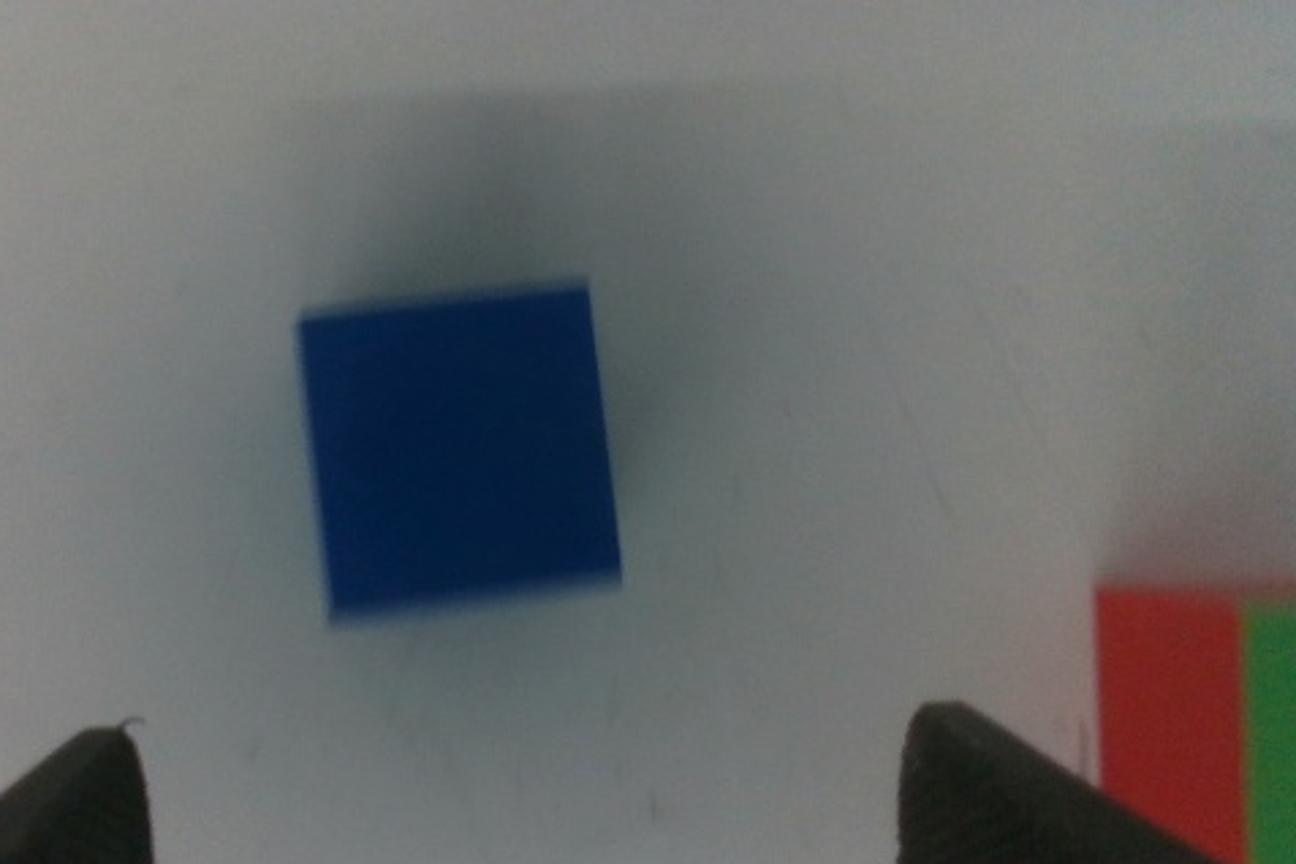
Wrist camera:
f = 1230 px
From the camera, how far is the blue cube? 20.1 centimetres
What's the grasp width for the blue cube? 4.9 centimetres
